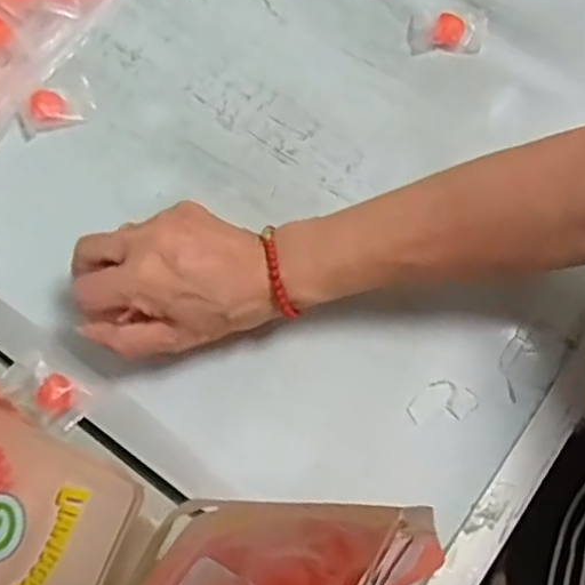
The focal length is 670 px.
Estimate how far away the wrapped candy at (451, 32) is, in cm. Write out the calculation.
Edges: (408, 31), (485, 31)
True size: about 5.5 cm
Size in pixels = 485 - 408 = 77 px
Distance from the camera = focal length * true size / size in pixels = 670 * 5.5 / 77 = 47.9 cm
